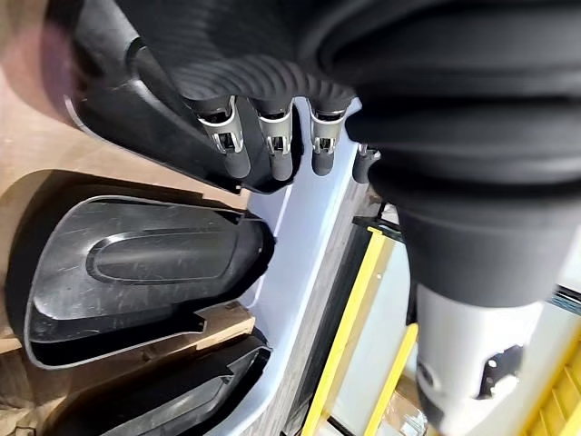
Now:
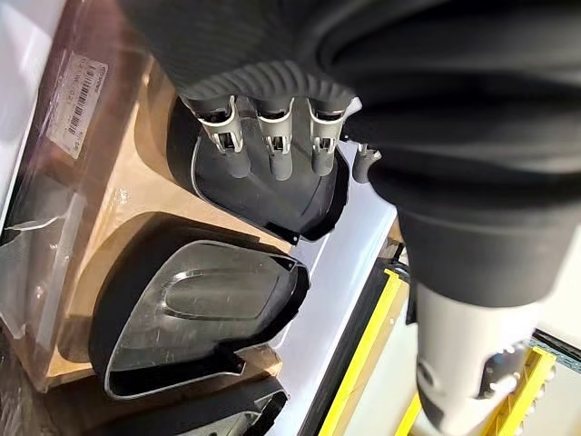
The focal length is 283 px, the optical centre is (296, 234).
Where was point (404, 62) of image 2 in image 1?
on the gripper
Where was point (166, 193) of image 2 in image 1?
[63, 144]
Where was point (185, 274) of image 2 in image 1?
[113, 238]
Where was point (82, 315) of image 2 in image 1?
out of view
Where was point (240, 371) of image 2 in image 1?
[201, 329]
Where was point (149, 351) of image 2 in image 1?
[91, 320]
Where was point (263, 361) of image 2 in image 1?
[232, 317]
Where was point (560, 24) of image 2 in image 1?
on the gripper
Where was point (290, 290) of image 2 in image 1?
[257, 247]
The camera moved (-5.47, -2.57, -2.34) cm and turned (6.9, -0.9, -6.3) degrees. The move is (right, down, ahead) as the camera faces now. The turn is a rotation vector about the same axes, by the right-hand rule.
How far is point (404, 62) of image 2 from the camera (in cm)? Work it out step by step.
In image 1: it moves with the camera, so can't triangulate
Depth by eye ≈ 4.8 cm
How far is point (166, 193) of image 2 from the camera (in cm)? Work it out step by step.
In image 1: (63, 144)
Lens distortion: small
Without the rotation = (63, 144) rotated by (-6.9, 0.9, 6.3) degrees = (87, 158)
Disparity in x = 87 − 166 = -79 px
Pixels from centre = 87 − 296 = -209 px
Depth = (focal length × move right − pixels from centre × move ahead) ÷ disparity = (283 × (-5.47) − (-209) × (-2.34)) ÷ (-79) = (-1548.01 − 489.06) ÷ (-79) = -2037.07 ÷ (-79) = 25.8 cm
